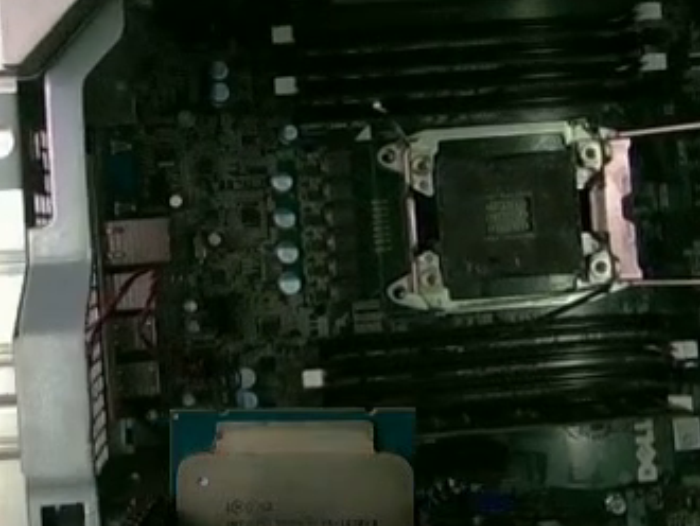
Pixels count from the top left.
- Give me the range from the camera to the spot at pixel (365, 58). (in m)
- 0.346 metres
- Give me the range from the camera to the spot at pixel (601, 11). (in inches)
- 14.1 inches
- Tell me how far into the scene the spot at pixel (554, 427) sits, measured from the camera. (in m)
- 0.363 metres
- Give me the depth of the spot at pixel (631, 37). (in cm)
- 35.5 centimetres
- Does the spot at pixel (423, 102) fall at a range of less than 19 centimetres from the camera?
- nope
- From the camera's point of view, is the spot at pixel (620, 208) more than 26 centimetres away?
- yep
